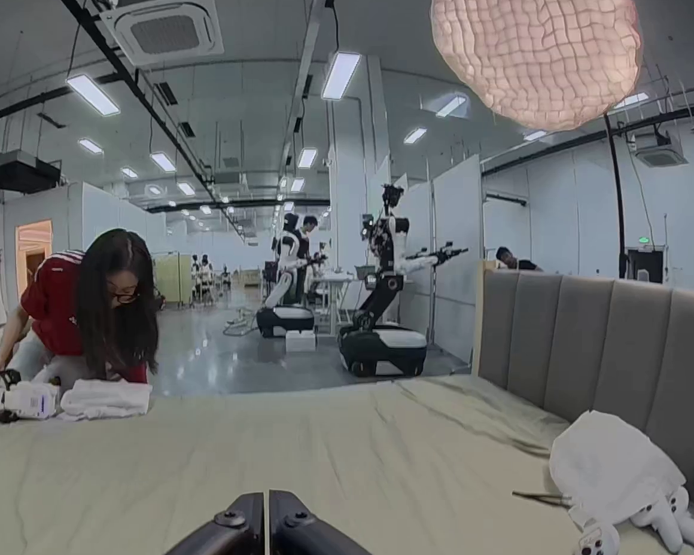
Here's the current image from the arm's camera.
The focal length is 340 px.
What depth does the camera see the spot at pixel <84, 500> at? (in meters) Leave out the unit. 0.327
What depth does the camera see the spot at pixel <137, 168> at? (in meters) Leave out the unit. 6.501
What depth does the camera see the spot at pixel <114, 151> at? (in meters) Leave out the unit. 6.061
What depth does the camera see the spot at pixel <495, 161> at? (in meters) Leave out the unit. 7.799
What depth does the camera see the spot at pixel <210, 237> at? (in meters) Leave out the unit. 6.950
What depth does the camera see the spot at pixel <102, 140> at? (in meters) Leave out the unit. 5.701
